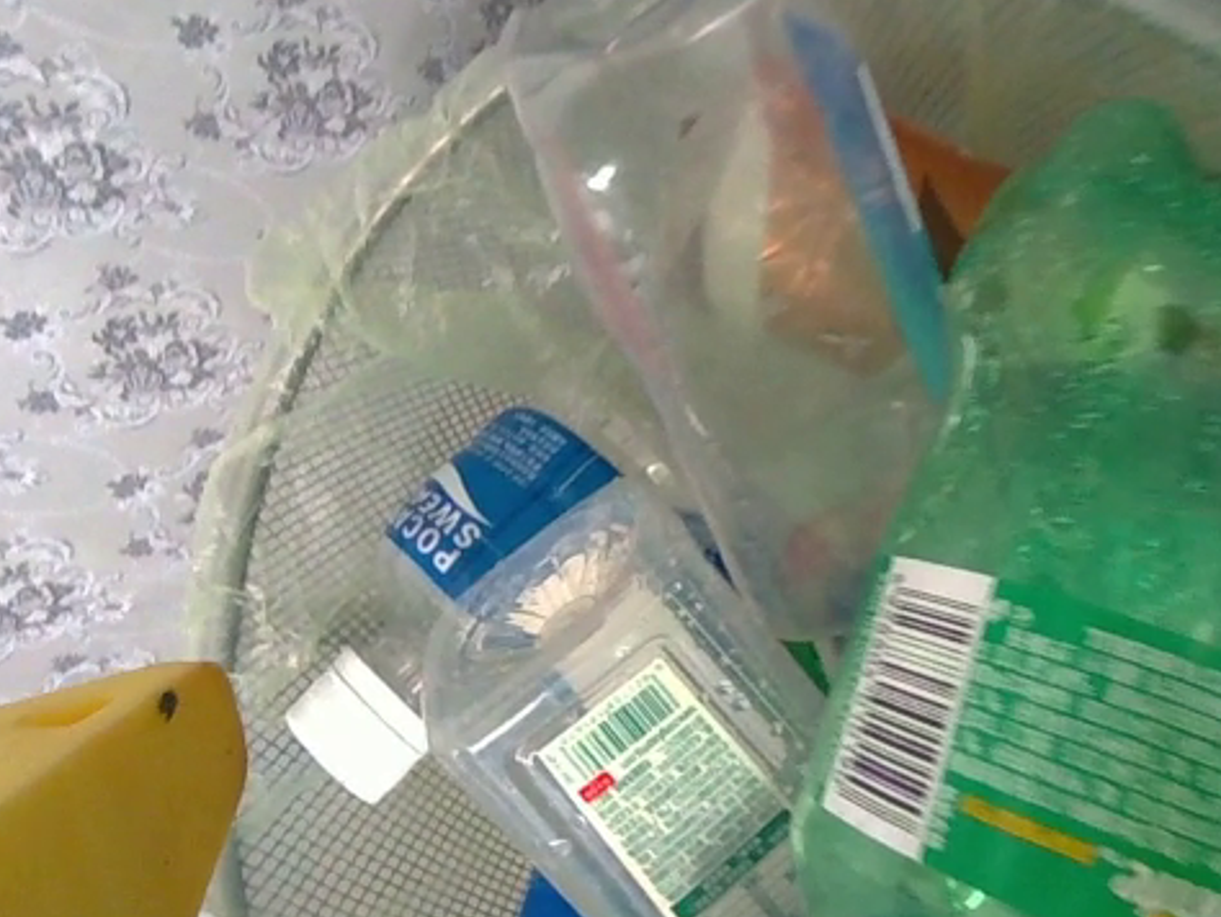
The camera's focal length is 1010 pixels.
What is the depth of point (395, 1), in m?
0.368
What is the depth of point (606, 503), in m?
0.212
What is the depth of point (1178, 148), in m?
0.147
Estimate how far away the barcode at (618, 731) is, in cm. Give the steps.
Real span ≈ 2.0 cm
Edges: (576, 767), (667, 691)
Apparent span = sqrt((667 - 576)^2 + (767 - 691)^2) = 119 px
Distance from the camera = focal length * real span / apparent span = 1010 * 2.0 / 119 = 17.0 cm
